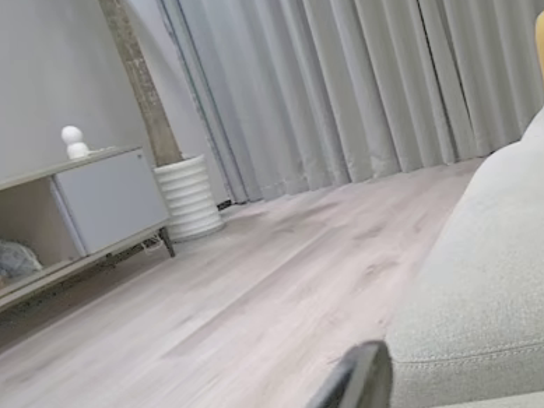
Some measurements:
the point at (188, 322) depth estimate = 2239 mm
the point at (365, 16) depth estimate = 3788 mm
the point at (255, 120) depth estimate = 4201 mm
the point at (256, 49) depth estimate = 4095 mm
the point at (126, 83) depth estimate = 3801 mm
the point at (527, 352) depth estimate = 560 mm
